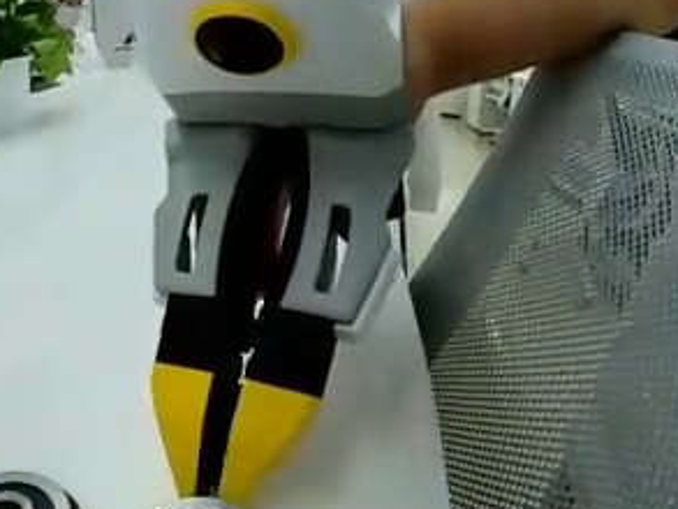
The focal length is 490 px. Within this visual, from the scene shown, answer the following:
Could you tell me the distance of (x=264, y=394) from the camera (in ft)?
0.444

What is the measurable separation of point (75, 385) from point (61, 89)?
1.347 m

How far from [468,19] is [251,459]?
0.227 metres

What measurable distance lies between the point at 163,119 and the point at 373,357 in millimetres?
622

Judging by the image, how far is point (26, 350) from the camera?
19.6 centimetres

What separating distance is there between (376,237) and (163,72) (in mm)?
76

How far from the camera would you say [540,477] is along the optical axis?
0.165 meters

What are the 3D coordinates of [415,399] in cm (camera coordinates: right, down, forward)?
(3.5, 6.1, 20.6)

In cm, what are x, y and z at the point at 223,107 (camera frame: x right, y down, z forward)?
(-3.3, -4.5, 14.0)

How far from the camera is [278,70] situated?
0.379 feet

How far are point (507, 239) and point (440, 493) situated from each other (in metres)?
0.143

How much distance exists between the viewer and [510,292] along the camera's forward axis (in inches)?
9.36

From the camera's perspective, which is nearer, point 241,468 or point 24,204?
point 241,468

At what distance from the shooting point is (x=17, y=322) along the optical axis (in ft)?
0.707

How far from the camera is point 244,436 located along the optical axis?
0.436ft

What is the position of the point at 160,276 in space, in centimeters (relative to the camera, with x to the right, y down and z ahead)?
(-5.6, 0.7, 14.8)

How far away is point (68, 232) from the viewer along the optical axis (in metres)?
0.320

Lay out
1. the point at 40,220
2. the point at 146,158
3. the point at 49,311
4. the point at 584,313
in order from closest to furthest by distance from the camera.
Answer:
the point at 584,313 < the point at 49,311 < the point at 40,220 < the point at 146,158

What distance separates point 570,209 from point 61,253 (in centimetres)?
30.5

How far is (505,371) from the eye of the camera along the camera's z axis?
0.701 feet

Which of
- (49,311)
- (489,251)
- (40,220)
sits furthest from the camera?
(40,220)

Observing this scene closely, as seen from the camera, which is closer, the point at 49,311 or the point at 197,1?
the point at 197,1

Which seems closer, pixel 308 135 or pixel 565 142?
pixel 308 135
